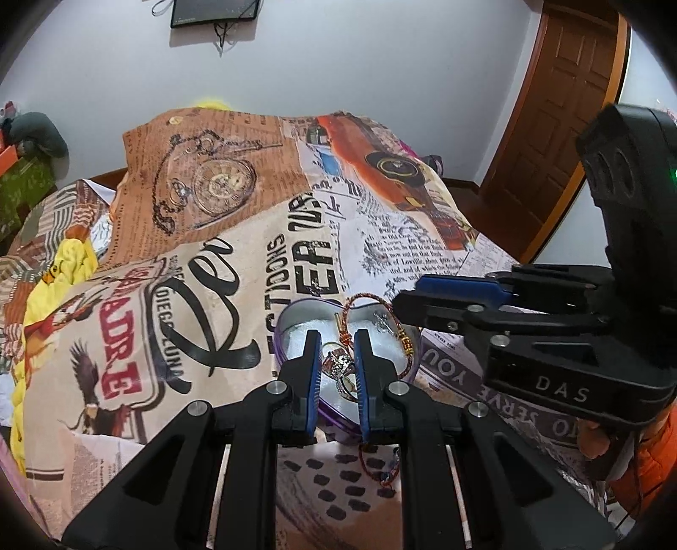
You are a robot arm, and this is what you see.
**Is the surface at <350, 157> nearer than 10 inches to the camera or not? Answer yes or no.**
no

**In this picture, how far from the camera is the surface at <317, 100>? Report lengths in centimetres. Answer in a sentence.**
The camera is separated from the surface at <317, 100> by 115.9 centimetres.

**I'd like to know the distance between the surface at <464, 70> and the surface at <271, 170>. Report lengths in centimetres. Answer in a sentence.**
Between the surface at <464, 70> and the surface at <271, 170>, the distance is 166.8 centimetres.

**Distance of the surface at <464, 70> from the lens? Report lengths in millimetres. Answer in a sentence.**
The z-distance from the camera to the surface at <464, 70> is 1182 millimetres.

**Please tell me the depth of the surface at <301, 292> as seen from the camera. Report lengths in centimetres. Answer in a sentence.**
The range from the camera to the surface at <301, 292> is 22.6 centimetres.

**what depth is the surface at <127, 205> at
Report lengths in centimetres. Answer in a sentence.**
The surface at <127, 205> appears at a camera distance of 37.6 centimetres.

